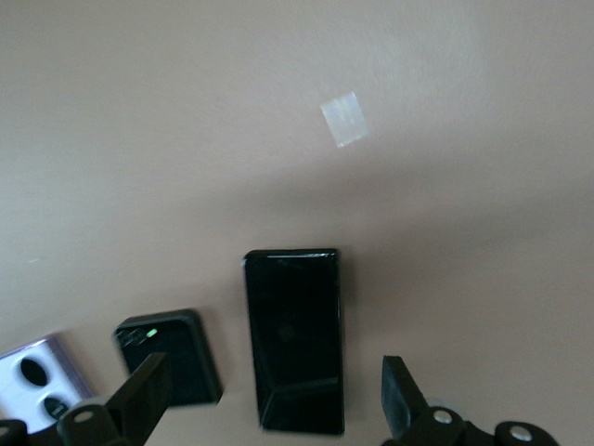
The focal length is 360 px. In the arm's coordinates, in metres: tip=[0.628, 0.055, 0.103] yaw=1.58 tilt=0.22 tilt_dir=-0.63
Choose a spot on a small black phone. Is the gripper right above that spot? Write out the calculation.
Small black phone: at (291, 283)
Going straight down, the gripper lands at: (304, 276)
Offset right in the picture ~ -0.009 m
Offset up in the picture ~ -0.006 m
Picture right, in the arm's axes = (cos(yaw), sin(yaw)) = (cos(1.58), sin(1.58)) = (-0.009, 1.000)
Picture up, in the arm's axes = (-sin(yaw), cos(yaw)) = (-1.000, -0.009)
Move = offset right * picture right + offset up * picture up = -0.009 * (-0.009, 1.000) + (-0.006) * (-1.000, -0.009) = (0.006, -0.009) m
New position = tip + move = (0.628, 0.055) + (0.006, -0.009) = (0.634, 0.046) m
Length of the move = sqrt(0.006**2 + (-0.009)**2) = 0.011 m
Lined up (within 0.02 m)? 0.011 < 0.02, so yes
